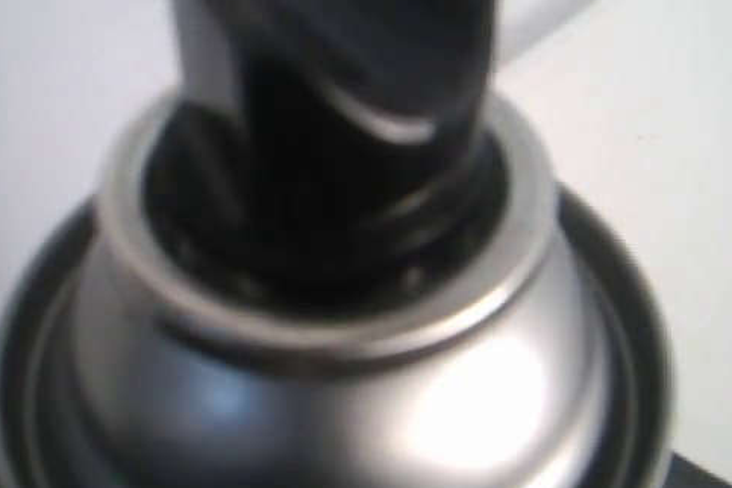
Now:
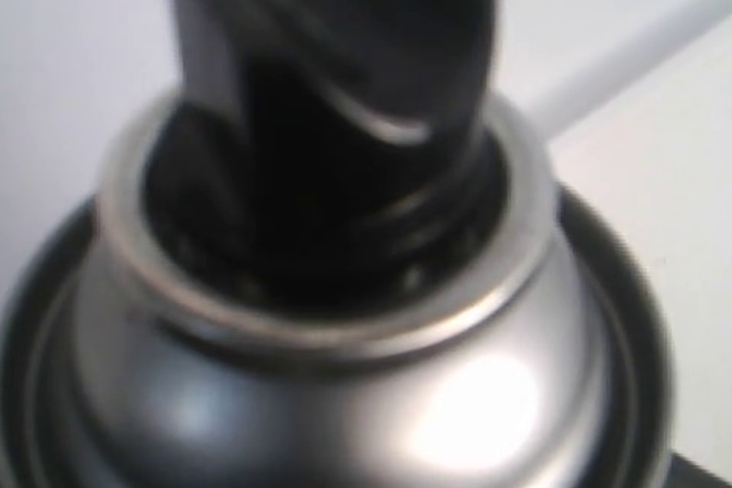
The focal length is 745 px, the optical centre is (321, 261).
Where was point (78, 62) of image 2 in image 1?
out of view
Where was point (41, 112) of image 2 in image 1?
out of view
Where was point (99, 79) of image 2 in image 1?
out of view
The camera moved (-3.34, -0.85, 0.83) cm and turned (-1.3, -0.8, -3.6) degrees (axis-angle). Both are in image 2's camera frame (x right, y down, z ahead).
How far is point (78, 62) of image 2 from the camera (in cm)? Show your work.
Match in image 1: out of view, so can't triangulate
Estimated depth ≈ 17.9 cm
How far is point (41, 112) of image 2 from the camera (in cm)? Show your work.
Match in image 1: out of view, so can't triangulate
Estimated depth ≈ 17.6 cm
